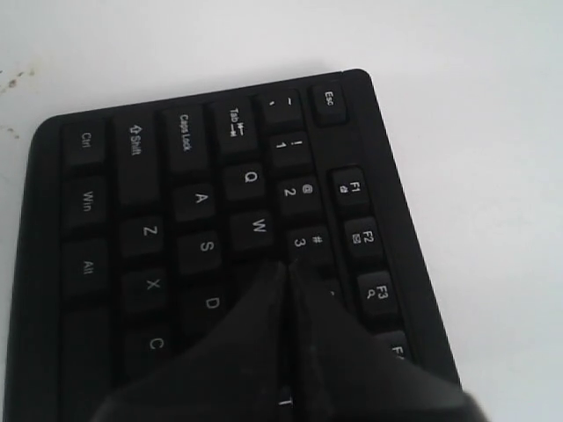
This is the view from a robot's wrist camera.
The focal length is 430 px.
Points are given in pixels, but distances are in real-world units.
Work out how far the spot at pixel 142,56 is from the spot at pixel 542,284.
approx 0.197 metres

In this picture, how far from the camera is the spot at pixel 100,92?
0.197 metres from the camera.

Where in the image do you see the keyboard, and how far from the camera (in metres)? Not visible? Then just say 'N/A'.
177,202, 0.157 metres

